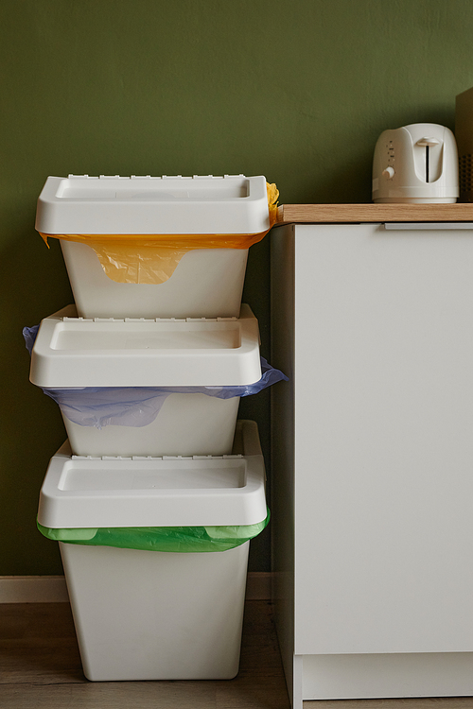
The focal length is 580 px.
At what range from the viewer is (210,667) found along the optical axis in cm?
118

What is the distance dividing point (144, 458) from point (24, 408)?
471 mm

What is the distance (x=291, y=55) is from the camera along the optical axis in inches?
52.8

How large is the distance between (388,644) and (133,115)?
1246 millimetres

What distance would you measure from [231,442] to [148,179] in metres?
0.55

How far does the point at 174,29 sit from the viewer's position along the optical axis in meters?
1.33

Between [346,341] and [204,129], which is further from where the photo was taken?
[204,129]

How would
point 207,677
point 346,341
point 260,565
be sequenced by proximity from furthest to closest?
point 260,565 > point 207,677 > point 346,341

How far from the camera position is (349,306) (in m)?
0.97

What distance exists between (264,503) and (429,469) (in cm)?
30

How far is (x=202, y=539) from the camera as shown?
105cm

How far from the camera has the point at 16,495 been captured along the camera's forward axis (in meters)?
1.48

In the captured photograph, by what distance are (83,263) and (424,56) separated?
94 centimetres

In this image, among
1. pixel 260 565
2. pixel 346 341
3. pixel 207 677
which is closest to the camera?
pixel 346 341

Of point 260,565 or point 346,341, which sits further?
point 260,565

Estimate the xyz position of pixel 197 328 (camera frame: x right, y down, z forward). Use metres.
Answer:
(-0.08, -0.05, 1.11)

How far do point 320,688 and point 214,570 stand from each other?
32 cm

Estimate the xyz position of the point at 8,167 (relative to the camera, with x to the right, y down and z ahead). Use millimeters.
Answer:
(-540, -441, 1362)

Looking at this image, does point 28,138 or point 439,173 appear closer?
point 439,173

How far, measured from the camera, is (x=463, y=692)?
115cm

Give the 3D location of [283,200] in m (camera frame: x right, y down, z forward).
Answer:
(0.11, -0.37, 1.40)

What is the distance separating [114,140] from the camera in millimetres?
1360

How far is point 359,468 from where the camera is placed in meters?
1.01
